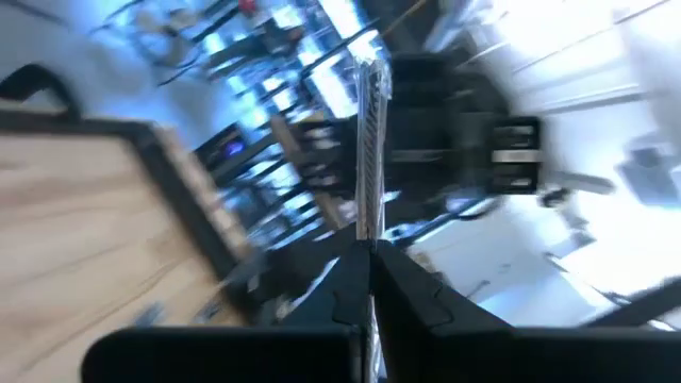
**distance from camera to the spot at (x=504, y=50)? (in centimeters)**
375.9 centimeters

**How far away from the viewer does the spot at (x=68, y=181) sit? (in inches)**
17.3 inches

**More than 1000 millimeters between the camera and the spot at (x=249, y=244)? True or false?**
False

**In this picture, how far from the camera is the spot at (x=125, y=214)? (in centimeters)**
49.7 centimeters

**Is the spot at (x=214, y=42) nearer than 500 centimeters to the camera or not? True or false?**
True

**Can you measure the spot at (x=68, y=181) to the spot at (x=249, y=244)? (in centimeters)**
39.3 centimeters

